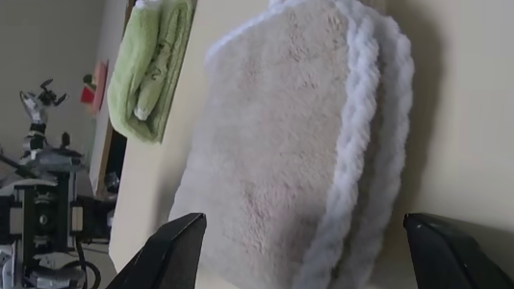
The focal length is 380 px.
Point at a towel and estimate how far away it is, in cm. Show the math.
Location: (151, 51)
Edges: (119, 57), (179, 73)
Size in pixels = √((179 − 119)² + (73 − 57)²) = 62 px
True size ≈ 7.2 cm
Depth = focal length × true size ÷ size in pixels = 380 × 7.2 ÷ 62 = 44.1 cm
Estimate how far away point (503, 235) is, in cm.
10.7
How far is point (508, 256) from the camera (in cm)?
10.4
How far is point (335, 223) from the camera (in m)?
0.133
